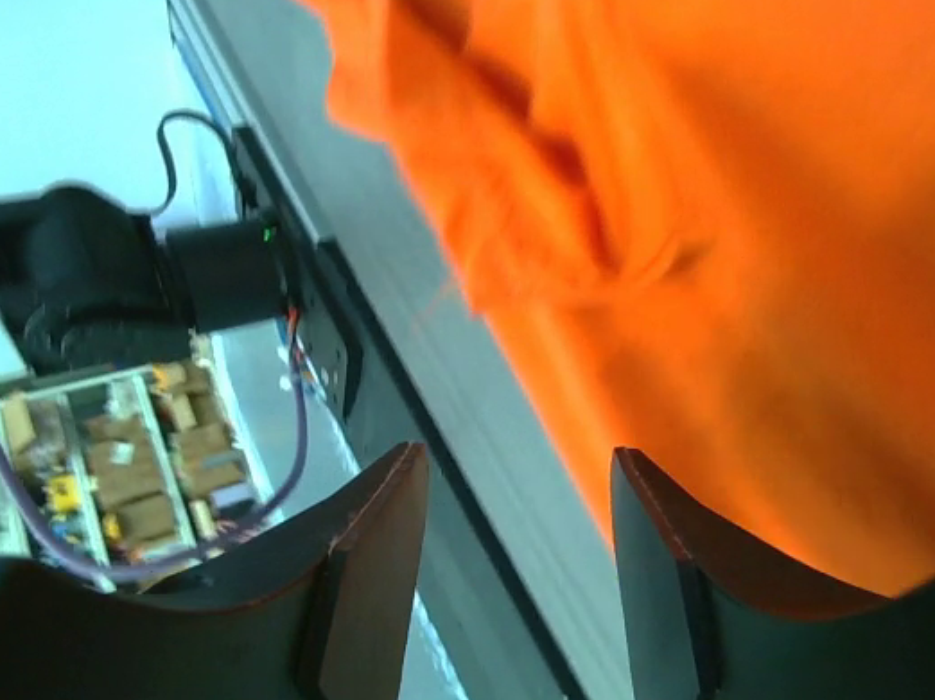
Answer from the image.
Q1. In this image, is the orange cloth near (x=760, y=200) less than 10 cm from the tips of the fingers?
(A) Yes
(B) No
A1. (A)

